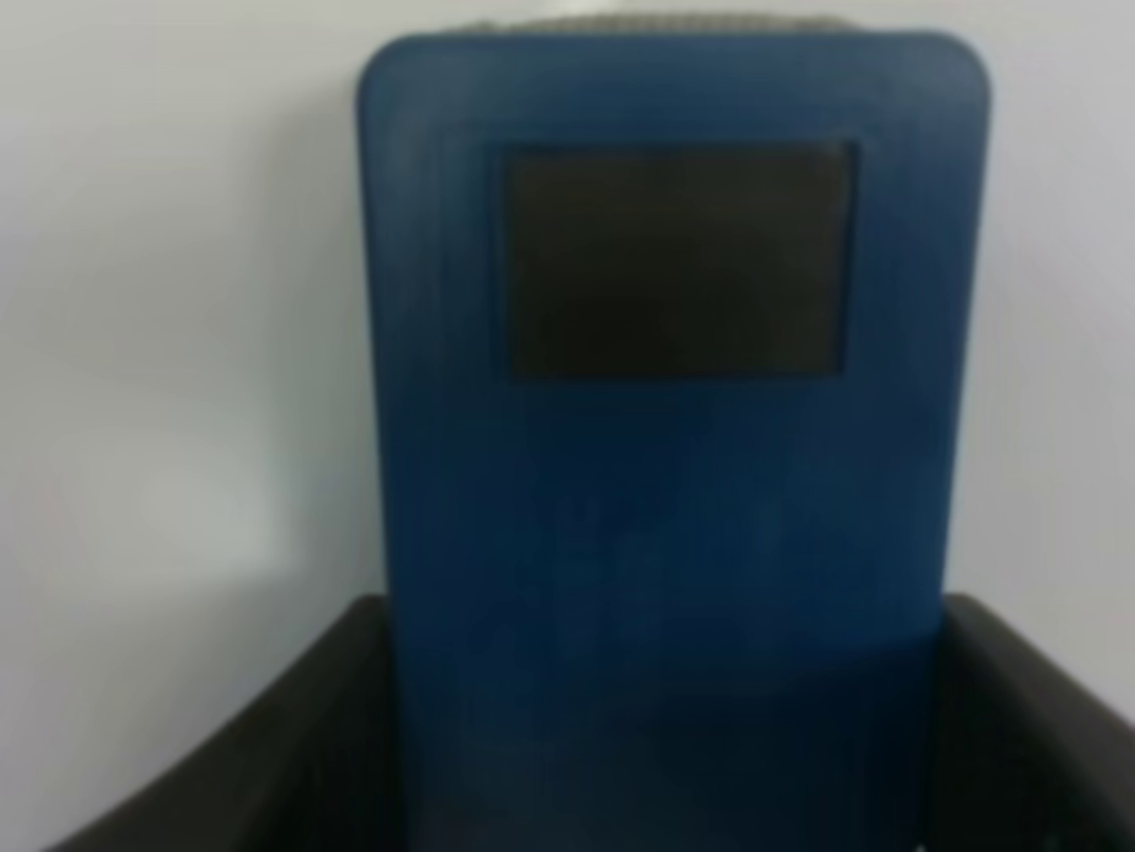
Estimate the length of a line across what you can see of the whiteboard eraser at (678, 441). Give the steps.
Actual size: about 5.2 cm
Edge pixels: (380, 441), (956, 441)
Size in pixels = 956 - 380 = 576 px
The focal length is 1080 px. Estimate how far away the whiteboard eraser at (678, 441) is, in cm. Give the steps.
Depth = focal length * actual size / size in pixels = 1080 * 5.2 / 576 = 9.8 cm
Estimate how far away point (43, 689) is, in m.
0.14
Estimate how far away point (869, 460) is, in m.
0.10
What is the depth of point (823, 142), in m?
0.09
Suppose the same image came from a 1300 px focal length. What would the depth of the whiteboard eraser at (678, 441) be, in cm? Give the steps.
Depth = focal length * actual size / size in pixels = 1300 * 5.2 / 576 = 11.7 cm
